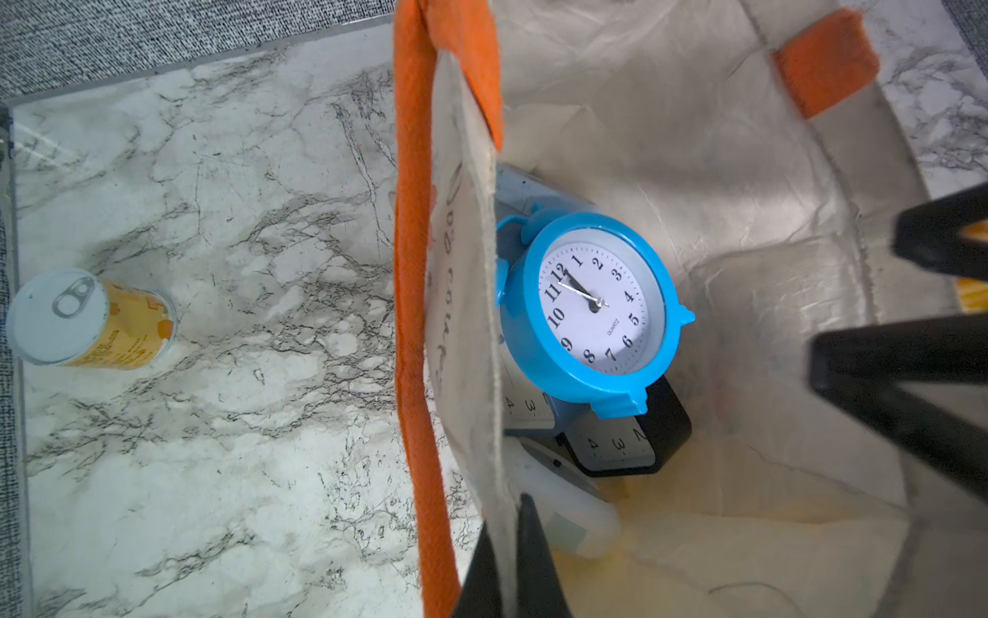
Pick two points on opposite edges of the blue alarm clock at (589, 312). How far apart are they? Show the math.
Physical span ≈ 8.4 cm
Edge pixels: (576, 403), (604, 215)
Apparent span = √((604 - 576)² + (403 - 215)²) = 190 px
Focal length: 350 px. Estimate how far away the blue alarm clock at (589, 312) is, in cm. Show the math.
Distance = focal length × physical span / apparent span = 350 × 8.4 / 190 = 15.5 cm
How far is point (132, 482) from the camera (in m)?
0.307
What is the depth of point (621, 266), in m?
0.173
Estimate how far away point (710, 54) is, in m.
0.173
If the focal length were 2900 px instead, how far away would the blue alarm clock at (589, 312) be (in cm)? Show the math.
Distance = focal length × physical span / apparent span = 2900 × 8.4 / 190 = 128.2 cm
